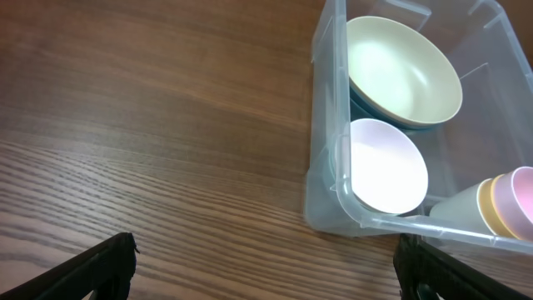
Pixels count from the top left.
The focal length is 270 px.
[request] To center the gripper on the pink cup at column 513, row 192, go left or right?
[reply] right
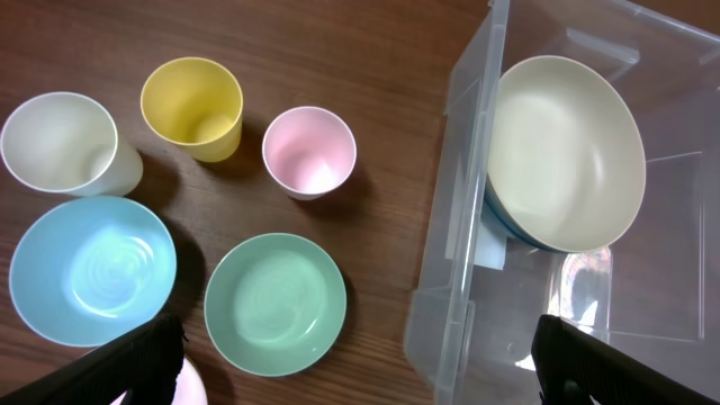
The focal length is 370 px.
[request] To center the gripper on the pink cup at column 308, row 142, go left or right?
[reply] left
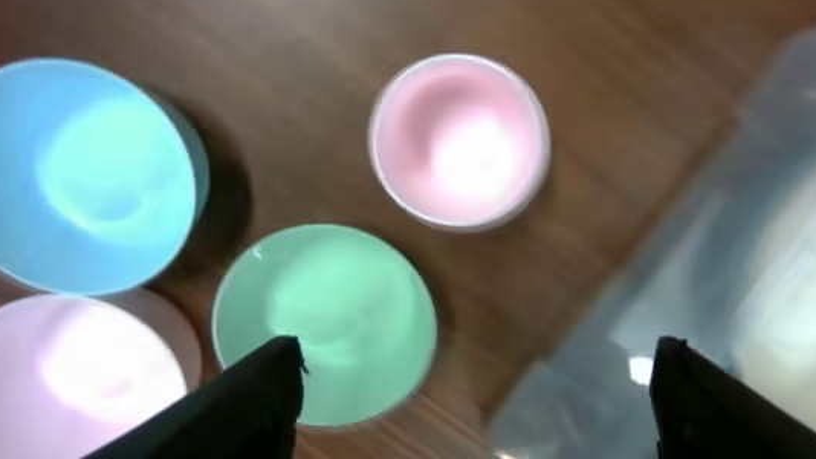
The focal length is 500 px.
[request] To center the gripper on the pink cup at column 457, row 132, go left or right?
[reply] left
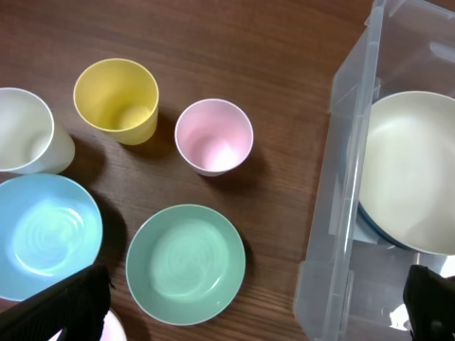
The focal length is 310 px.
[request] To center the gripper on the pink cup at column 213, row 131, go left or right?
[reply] left
